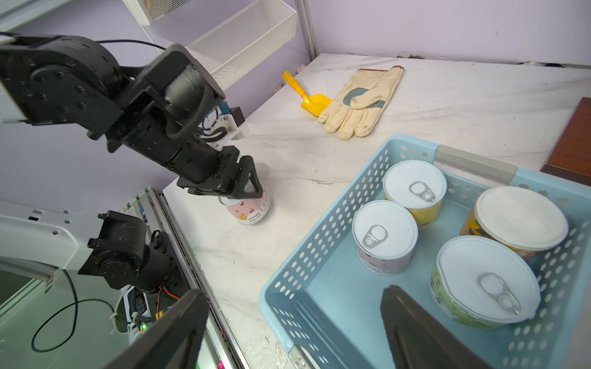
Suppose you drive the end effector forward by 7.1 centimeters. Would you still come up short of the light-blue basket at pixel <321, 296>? Yes.
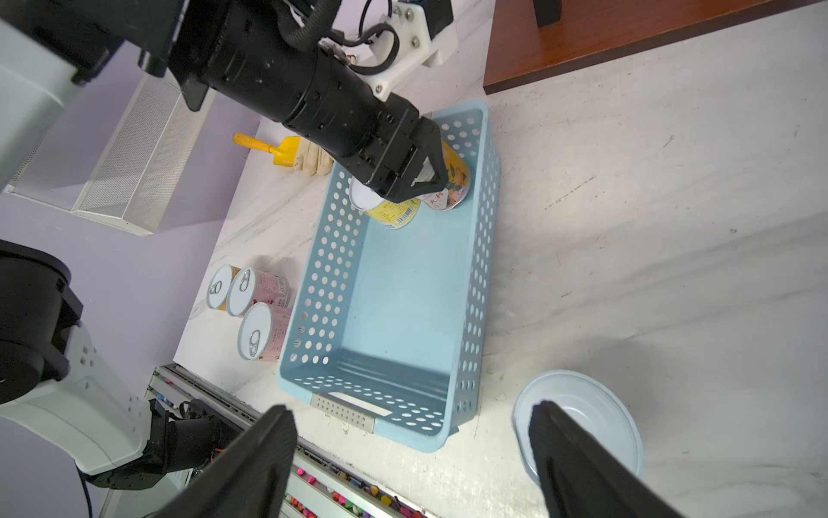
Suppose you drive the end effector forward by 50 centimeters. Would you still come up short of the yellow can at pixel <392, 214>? No.
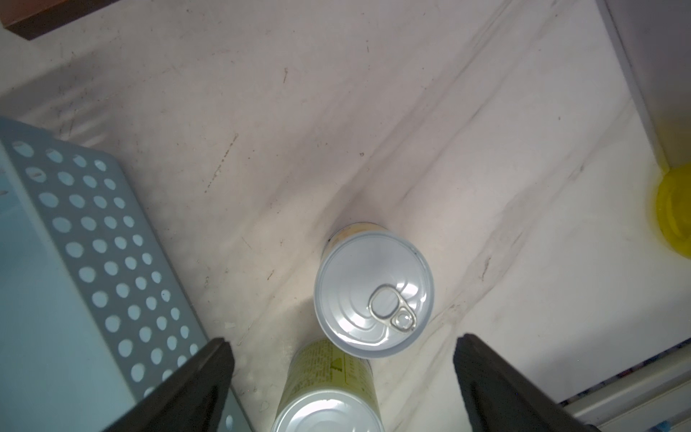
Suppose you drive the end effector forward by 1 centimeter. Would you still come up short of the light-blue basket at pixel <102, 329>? Yes.
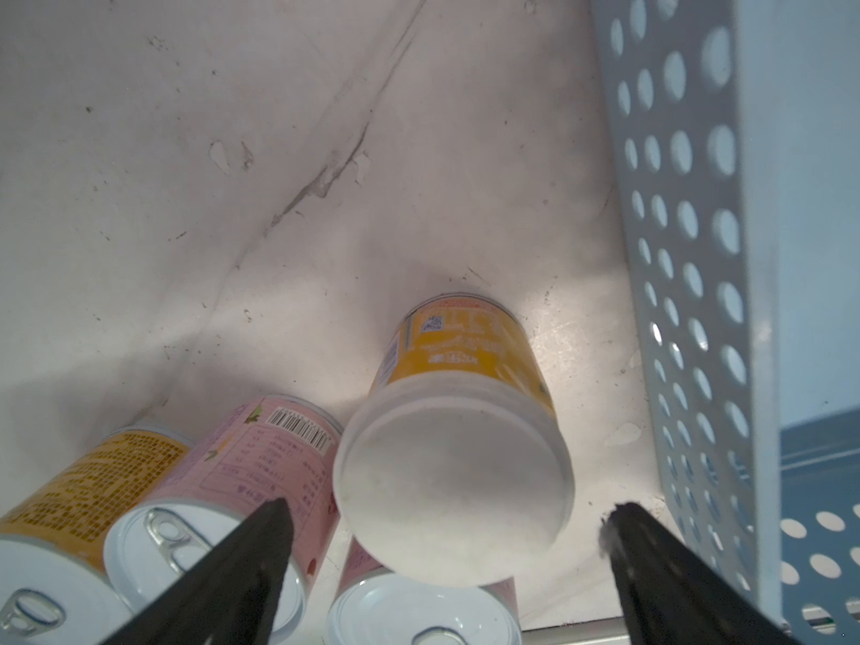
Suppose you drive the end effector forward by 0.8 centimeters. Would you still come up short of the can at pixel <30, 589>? Yes.
